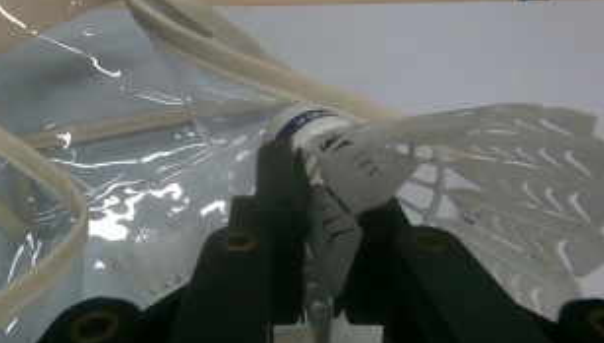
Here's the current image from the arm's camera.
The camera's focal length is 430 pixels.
<question>For this image, determine the depth of the spot at x=414, y=2.</question>
<answer>400 mm</answer>
<question>In terms of distance from the camera, by what margin does the spot at x=477, y=58 exceed the spot at x=258, y=123?</question>
<answer>95 mm</answer>
<question>What is the depth value of the spot at x=36, y=196?</question>
<answer>251 mm</answer>
<question>Is the spot at x=124, y=160 nearer than 700 mm to the camera or not? (Y/N)</question>
<answer>Y</answer>
<question>At what distance from the camera does the spot at x=170, y=89 appear?</question>
<answer>299 mm</answer>
